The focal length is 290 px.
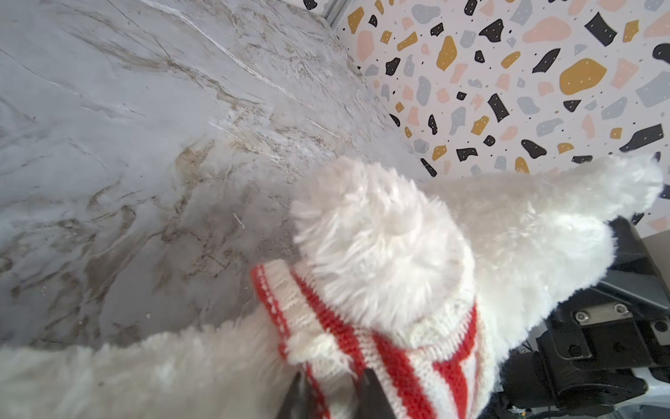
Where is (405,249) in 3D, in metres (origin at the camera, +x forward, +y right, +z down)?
(0.093, 0.023, 0.012)

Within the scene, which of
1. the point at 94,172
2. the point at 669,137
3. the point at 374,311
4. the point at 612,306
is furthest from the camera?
the point at 669,137

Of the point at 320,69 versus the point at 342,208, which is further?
the point at 320,69

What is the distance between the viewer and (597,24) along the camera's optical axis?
1.754 feet

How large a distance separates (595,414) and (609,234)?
13.21 inches

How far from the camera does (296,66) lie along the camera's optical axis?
0.517 metres

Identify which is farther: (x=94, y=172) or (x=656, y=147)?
(x=656, y=147)

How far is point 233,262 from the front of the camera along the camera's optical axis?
261 millimetres

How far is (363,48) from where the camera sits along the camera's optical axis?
757 mm

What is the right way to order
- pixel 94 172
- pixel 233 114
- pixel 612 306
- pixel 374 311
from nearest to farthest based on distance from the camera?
1. pixel 374 311
2. pixel 612 306
3. pixel 94 172
4. pixel 233 114

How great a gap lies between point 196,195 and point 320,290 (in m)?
0.225

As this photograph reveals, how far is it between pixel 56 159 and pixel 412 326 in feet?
0.894

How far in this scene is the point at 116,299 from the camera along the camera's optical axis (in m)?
0.196

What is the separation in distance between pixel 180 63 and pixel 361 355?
1.237 ft

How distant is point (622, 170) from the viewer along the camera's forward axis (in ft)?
0.403

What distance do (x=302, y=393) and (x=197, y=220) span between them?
218 millimetres

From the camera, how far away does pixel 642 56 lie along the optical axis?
514 mm

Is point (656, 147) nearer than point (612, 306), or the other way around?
point (612, 306)

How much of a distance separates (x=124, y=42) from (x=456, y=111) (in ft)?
2.031

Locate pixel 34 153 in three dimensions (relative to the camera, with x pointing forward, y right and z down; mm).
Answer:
(210, -216, -38)

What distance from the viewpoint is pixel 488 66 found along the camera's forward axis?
0.628 metres

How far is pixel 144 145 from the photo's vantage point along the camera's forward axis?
26.5cm

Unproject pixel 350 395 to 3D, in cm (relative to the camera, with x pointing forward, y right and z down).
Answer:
(8.1, 0.4, 5.0)
